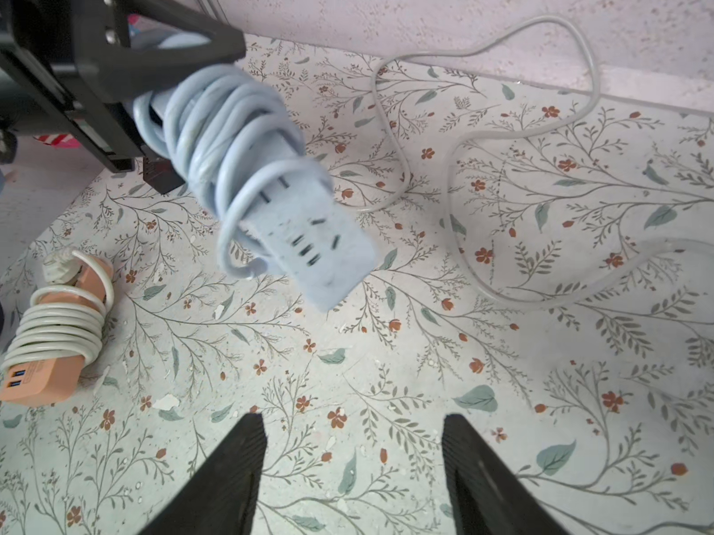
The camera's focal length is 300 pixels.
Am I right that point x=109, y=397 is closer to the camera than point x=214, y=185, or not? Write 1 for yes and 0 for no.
0
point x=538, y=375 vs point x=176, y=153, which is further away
point x=538, y=375
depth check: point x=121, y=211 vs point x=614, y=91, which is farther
point x=121, y=211
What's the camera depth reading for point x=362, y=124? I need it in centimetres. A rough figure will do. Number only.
42
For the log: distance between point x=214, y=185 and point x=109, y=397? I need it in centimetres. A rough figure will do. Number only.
32
